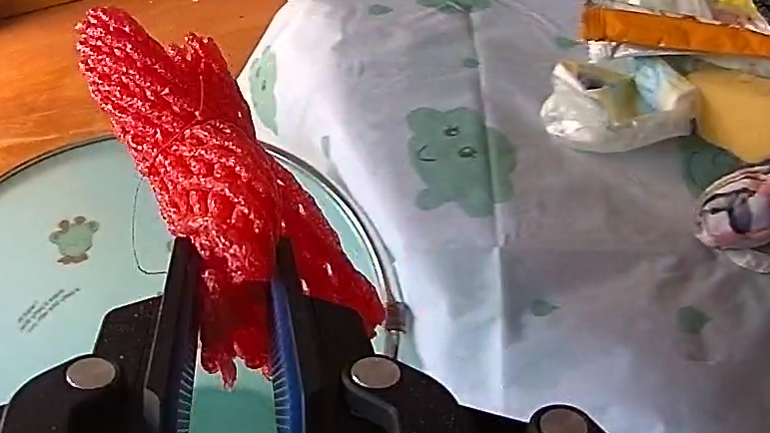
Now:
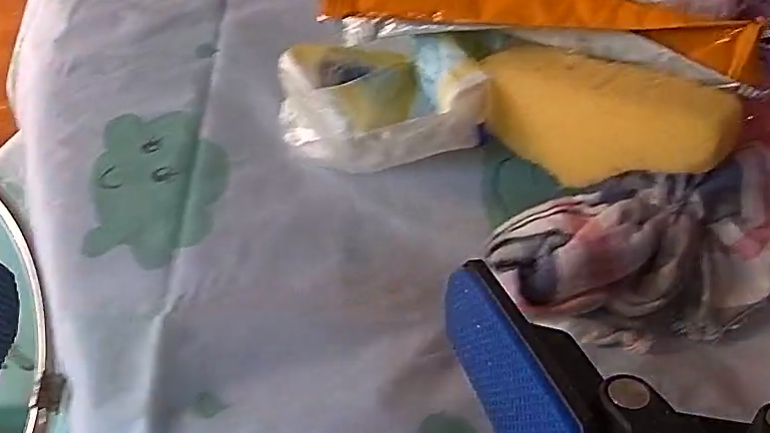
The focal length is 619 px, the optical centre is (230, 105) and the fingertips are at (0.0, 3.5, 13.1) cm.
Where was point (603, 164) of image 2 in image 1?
out of view
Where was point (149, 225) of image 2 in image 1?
[468, 188]
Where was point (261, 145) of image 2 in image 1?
[531, 134]
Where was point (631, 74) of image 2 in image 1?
out of view
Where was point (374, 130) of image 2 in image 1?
[624, 120]
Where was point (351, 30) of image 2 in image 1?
[593, 51]
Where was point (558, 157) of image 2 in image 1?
[741, 143]
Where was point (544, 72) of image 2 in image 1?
[729, 85]
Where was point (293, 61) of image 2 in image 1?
[564, 70]
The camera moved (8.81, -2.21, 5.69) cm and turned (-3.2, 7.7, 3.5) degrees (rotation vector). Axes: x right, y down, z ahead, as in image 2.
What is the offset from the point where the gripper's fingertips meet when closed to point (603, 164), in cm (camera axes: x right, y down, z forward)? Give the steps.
Match in image 1: out of view, so can't triangulate
Estimated depth ≈ 14.2 cm
Right of the camera ≈ 9.9 cm
Down from the camera ≈ 1.6 cm
Offset = (right, down, depth) - fingertips = (9.9, 1.6, 14.2) - (0.0, 3.5, 13.1) = (9.9, -1.9, 1.1) cm
Between the fingers? no
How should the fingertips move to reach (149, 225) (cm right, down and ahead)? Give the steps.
Match in image 1: (468, 188)
Lens distortion: too large to triangulate
Estimated depth ≈ 18.6 cm
Right of the camera = (x - centre x) · depth / focal length = (149 - 230) · 18.6 / 619 = -2.4 cm
Down from the camera = (y - centre y) · depth / focal length = (225 - 105) · 18.6 / 619 = 3.6 cm
Offset = (right, down, depth) - fingertips = (-2.4, 3.6, 18.6) - (0.0, 3.5, 13.1) = (-2.4, 0.1, 5.5) cm
Between the fingers? no
